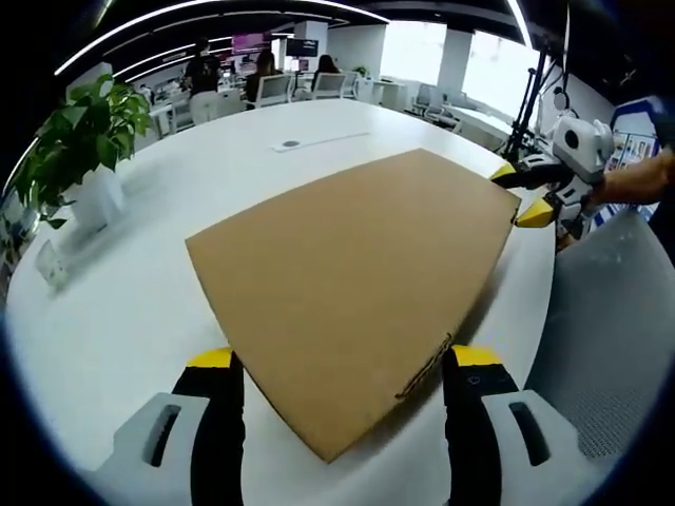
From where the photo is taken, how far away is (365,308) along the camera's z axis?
0.101 meters

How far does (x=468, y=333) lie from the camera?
19.3 cm

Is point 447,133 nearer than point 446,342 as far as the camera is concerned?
No

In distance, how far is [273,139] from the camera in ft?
1.659

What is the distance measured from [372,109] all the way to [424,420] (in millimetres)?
1084

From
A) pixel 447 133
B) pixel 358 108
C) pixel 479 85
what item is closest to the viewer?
pixel 447 133

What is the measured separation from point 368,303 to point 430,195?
123 mm

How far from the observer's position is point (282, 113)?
728mm

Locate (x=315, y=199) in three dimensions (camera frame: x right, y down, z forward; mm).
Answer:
(-22, -38, 164)

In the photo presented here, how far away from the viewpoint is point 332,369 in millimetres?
79

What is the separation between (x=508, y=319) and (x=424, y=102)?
4546mm

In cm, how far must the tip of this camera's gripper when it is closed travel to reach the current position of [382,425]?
9.4

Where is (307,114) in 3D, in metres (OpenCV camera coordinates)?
(-0.141, -0.512, 0.719)

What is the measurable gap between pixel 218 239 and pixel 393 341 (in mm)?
123

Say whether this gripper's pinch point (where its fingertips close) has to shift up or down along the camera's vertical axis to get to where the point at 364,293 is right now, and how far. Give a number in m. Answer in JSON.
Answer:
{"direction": "up", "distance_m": 0.030}

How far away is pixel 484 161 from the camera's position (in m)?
0.563

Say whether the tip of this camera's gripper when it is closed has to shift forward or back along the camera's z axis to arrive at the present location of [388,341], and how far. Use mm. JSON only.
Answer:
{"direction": "back", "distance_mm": 35}

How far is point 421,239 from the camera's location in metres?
0.138

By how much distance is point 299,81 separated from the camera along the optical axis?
2.963 meters

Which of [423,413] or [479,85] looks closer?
[423,413]

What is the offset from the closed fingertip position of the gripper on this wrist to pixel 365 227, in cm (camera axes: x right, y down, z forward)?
(1.6, -6.6, 2.0)

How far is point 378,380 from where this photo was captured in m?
0.076

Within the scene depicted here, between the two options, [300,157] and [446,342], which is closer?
[446,342]

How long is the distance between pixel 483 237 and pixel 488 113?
200.08 inches

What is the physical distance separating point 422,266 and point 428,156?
0.595 feet

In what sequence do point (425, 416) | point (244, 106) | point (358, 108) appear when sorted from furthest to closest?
point (244, 106)
point (358, 108)
point (425, 416)

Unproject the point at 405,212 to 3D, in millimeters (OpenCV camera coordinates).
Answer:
(45, -28, 159)
